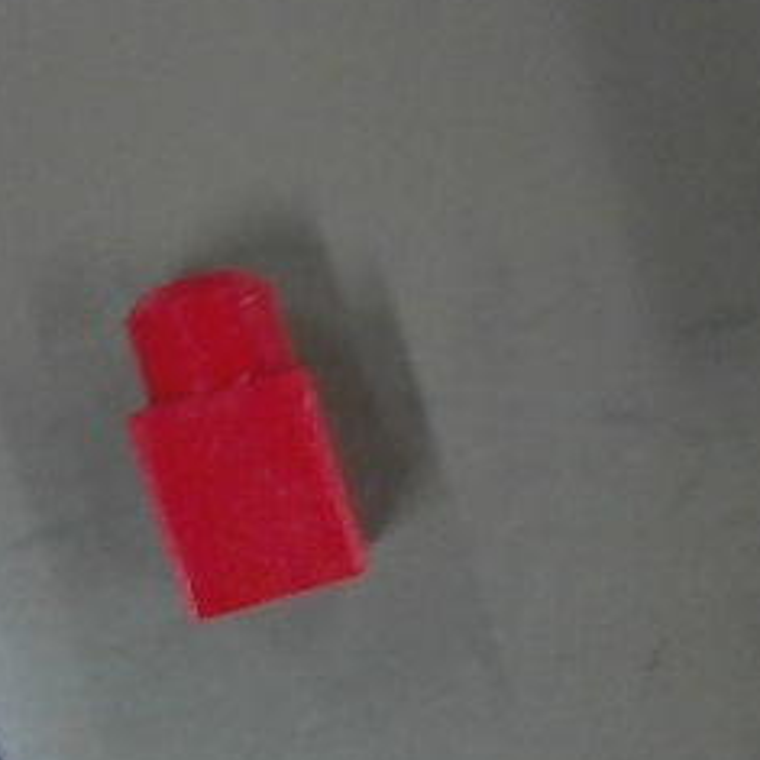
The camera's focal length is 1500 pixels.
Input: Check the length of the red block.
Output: About 5.8cm.
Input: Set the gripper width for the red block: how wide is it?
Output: Close to 3.1cm.
